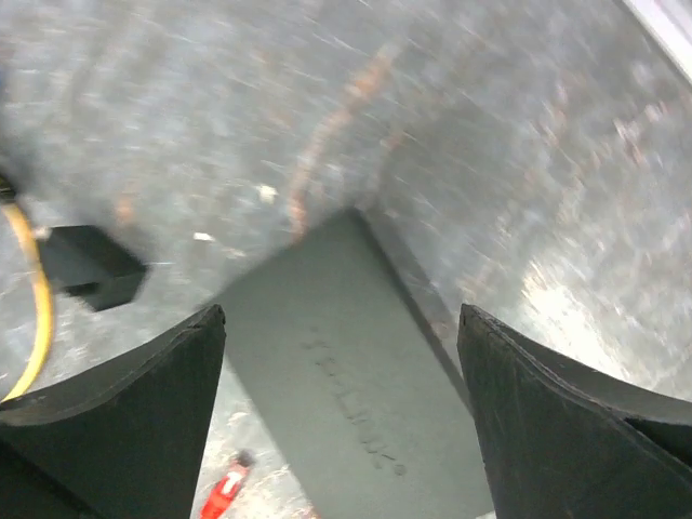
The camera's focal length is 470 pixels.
Query: Find the real distance, not the image one, between the black switch @ (364, 411) and pixel (662, 152).
Result: 18.5 cm
Query: Please tell me the depth of the black switch @ (364, 411) as seen from the camera.
Result: 24.2 cm
Query: Pixel (231, 335) closer than 10 cm to the lens? (yes/no)
Result: no
Query: In terms of distance to the camera, which is greater: pixel (570, 95) or pixel (191, 61)?
Result: pixel (191, 61)
Query: Pixel (665, 27) nearer to the lens than pixel (254, 377)? (yes/no)
Result: yes
Query: How far away from the viewer does pixel (100, 318) sit?
Result: 29.6 cm
Query: What distance is pixel (662, 152) from the camera at?
Result: 20.5 cm
